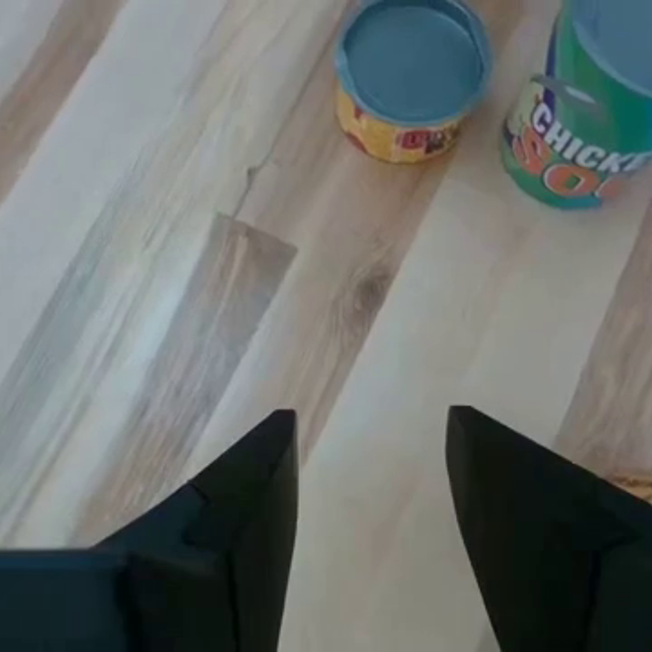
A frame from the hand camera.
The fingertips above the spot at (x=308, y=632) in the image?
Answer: yes
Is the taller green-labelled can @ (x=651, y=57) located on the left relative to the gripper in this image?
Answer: no
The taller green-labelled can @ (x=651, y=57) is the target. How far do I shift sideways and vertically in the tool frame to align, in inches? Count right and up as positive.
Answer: [3.8, 2.9]
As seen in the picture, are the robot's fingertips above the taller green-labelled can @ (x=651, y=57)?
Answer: no
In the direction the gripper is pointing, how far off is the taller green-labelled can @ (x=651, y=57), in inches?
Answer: 4.4
